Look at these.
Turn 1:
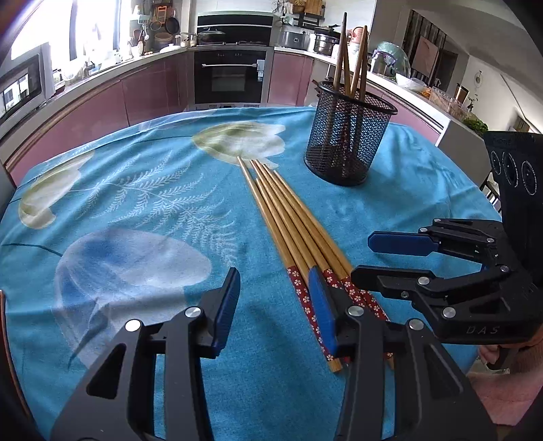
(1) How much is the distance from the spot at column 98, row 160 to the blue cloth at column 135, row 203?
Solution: 12.9 centimetres
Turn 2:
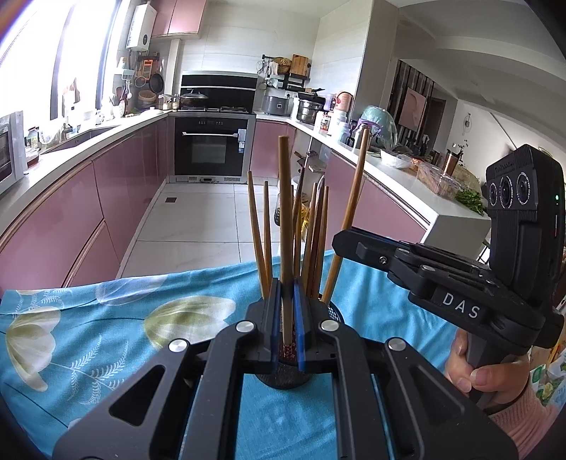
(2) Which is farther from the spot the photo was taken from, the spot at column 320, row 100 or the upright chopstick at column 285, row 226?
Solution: the spot at column 320, row 100
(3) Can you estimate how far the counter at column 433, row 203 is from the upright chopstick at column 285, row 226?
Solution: 73.0 centimetres
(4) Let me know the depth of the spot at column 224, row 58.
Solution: 192.8 centimetres
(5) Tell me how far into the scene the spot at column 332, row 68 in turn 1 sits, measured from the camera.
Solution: 129.1 centimetres
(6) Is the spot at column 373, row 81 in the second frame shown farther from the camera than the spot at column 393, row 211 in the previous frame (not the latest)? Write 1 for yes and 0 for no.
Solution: 1
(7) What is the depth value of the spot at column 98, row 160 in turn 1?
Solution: 20.2 centimetres
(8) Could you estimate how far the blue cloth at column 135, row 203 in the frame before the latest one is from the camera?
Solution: 16.8 centimetres
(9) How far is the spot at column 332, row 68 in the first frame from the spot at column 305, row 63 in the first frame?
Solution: 65.5 centimetres
